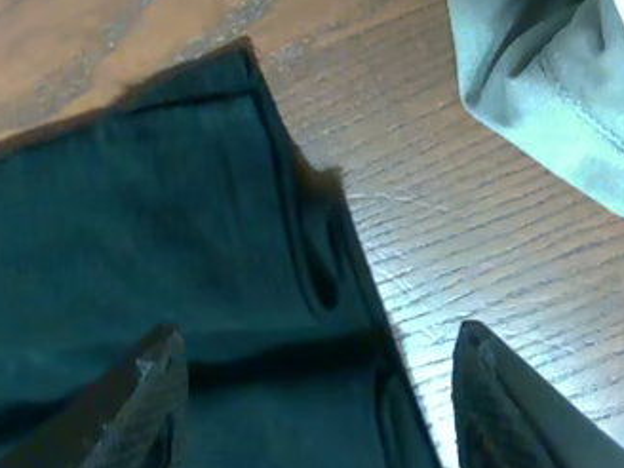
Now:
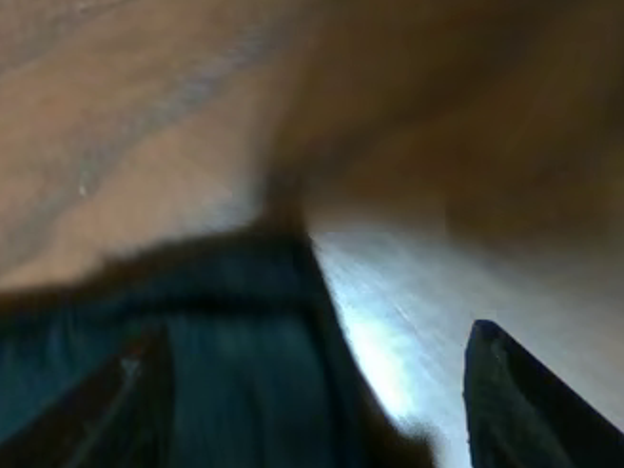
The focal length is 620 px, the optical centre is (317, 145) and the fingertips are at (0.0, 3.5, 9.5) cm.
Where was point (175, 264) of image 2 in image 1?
[172, 81]
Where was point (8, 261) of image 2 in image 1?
[63, 100]
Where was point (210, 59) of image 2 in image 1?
out of view
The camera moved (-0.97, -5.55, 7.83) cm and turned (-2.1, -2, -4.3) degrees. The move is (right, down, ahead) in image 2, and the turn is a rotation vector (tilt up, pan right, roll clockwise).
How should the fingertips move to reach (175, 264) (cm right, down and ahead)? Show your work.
In image 1: (172, 81)
Lens distortion: small
With the camera's turn undone = (172, 81) rotated by (2.1, 2, 4.3) degrees = (200, 49)
Shift in y = 49 - 264 = -215 px
Pixels from centre = 49 - 145 = -96 px
Depth = (focal length · move down - pixels from centre · move ahead) / shift = (620 · (-5.55) - (-96) · 7.83) / (-215) = (-3441 - (-751.68)) / (-215) = -2689.32 / (-215) = 12.5 cm
Right of the camera = (x - centre x) · depth / focal length = (175 - 317) · 12.5 / 620 = -2.9 cm
Down from the camera = (y - centre y) · depth / focal length = (264 - 145) · 12.5 / 620 = 2.4 cm
Offset = (right, down, depth) - fingertips = (-2.9, 2.4, 12.5) - (0.0, 3.5, 9.5) = (-2.9, -1.1, 3.0) cm
Between the fingers? no
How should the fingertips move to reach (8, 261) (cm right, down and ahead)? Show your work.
In image 1: (63, 100)
Lens distortion: small
With the camera's turn undone = (63, 100) rotated by (2.1, 2, 4.3) degrees = (92, 60)
Shift in y = 60 - 261 = -201 px
Pixels from centre = 60 - 145 = -85 px
Depth = (focal length · move down - pixels from centre · move ahead) / shift = (620 · (-5.55) - (-85) · 7.83) / (-201) = (-3441 - (-665.55)) / (-201) = -2775.45 / (-201) = 13.8 cm
Right of the camera = (x - centre x) · depth / focal length = (8 - 317) · 13.8 / 620 = -6.9 cm
Down from the camera = (y - centre y) · depth / focal length = (261 - 145) · 13.8 / 620 = 2.6 cm
Offset = (right, down, depth) - fingertips = (-6.9, 2.6, 13.8) - (0.0, 3.5, 9.5) = (-6.9, -0.9, 4.3) cm
Between the fingers? no
